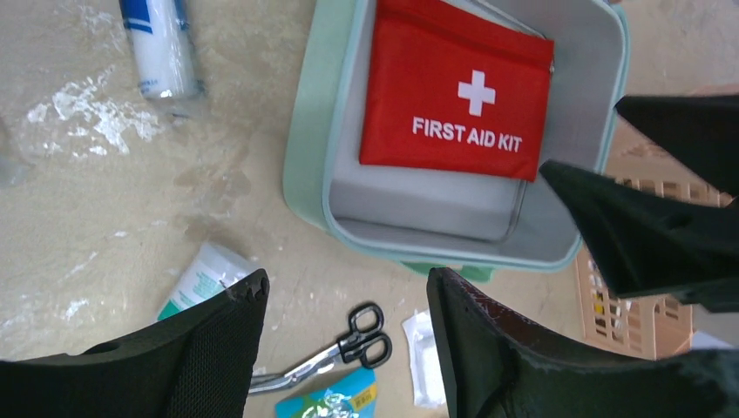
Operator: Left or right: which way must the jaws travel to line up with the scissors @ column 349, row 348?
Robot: left
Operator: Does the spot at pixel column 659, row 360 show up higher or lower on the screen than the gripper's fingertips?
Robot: lower
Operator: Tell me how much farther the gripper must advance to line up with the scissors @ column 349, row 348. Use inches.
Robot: 2.0 inches
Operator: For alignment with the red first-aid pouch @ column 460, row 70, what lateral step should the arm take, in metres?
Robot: right by 0.078 metres
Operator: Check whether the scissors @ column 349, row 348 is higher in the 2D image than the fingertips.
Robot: no
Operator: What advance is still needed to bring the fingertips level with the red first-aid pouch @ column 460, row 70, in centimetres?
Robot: 21.2 centimetres
